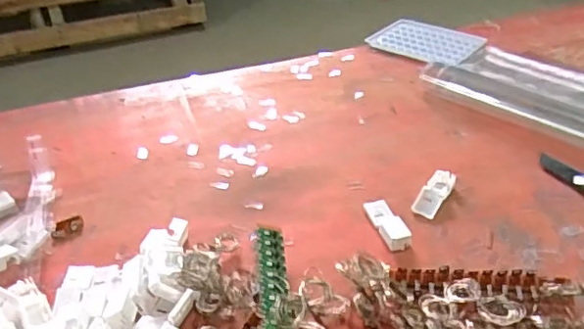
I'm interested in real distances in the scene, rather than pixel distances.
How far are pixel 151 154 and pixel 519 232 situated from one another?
341 mm

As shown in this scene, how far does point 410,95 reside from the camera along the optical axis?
652mm

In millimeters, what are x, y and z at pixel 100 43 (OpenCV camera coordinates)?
(-670, -423, 2078)

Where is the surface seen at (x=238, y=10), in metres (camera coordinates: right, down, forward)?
(-0.194, -0.560, 2.157)

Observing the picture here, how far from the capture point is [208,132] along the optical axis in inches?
24.10

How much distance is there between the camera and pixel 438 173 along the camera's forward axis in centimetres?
52.3

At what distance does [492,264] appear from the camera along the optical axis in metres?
0.448

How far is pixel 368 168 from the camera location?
55.0cm

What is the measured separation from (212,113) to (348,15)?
5.702 ft

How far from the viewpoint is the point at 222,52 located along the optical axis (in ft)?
7.200

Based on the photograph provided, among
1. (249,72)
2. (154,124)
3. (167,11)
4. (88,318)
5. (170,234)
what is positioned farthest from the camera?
(167,11)

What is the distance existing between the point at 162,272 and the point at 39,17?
5.856 ft

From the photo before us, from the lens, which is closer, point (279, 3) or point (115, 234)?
point (115, 234)

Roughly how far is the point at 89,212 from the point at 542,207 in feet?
1.259

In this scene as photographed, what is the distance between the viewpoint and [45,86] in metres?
2.123

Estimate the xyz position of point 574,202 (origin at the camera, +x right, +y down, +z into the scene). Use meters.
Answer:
(0.237, 0.032, 0.498)

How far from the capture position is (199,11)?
2083 mm

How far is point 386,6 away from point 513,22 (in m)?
1.644

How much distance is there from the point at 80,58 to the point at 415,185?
1.856 m

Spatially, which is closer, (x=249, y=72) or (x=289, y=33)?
(x=249, y=72)

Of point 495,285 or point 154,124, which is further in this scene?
point 154,124

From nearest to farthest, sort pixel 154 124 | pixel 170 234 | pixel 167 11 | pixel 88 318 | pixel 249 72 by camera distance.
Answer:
pixel 88 318, pixel 170 234, pixel 154 124, pixel 249 72, pixel 167 11

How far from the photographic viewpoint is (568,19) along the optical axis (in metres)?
0.811
